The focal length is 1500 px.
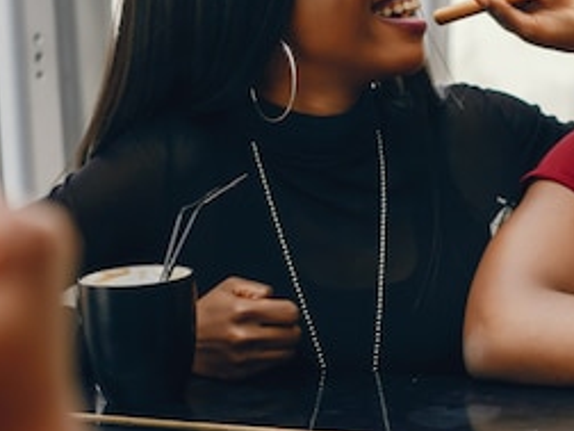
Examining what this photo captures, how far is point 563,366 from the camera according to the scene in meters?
1.44

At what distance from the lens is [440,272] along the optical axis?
1.82 meters

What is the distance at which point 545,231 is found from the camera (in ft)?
5.47

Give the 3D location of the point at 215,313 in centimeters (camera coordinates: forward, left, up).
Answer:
(155, 7, -10)

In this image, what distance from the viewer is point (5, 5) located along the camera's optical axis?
2.63 meters

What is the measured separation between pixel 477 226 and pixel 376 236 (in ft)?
0.43

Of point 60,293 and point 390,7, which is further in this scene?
point 390,7

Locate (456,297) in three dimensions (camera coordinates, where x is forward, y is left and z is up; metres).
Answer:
(1.79, -0.20, -0.10)

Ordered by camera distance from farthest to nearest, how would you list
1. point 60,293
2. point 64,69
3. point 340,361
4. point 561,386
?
point 64,69
point 340,361
point 561,386
point 60,293

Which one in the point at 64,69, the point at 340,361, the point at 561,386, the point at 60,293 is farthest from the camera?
the point at 64,69

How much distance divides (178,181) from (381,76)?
28 cm

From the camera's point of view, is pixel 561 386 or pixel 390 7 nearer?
pixel 561 386

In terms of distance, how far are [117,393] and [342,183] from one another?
535 millimetres

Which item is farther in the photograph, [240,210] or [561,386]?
[240,210]

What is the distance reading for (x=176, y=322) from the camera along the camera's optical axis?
1.41 metres

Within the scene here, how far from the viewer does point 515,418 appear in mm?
1327

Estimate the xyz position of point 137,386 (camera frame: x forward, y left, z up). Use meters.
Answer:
(1.43, 0.14, -0.16)

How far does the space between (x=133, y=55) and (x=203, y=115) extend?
0.11m

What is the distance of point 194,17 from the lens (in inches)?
72.0

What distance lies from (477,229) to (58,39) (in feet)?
3.60

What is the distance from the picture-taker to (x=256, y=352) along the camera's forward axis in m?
1.53

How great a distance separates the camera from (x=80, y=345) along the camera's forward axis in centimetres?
153

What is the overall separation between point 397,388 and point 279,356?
0.15 metres
